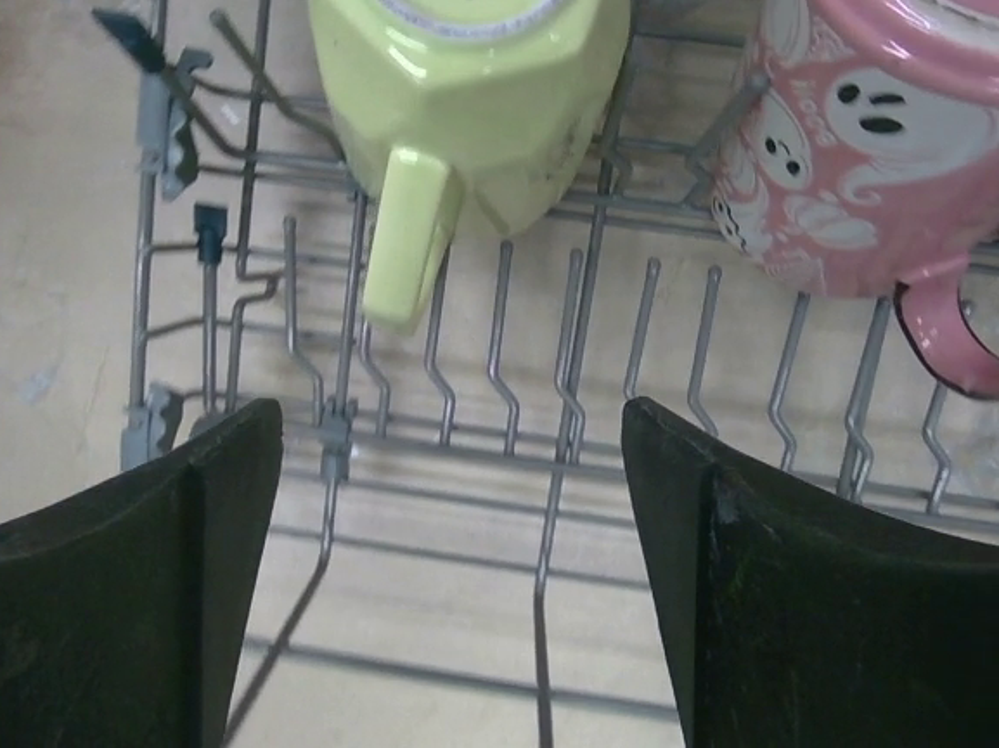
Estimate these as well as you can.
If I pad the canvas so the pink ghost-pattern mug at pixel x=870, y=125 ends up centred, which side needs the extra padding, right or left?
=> Right.
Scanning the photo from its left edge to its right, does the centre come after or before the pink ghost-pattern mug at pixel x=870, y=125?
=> Before.
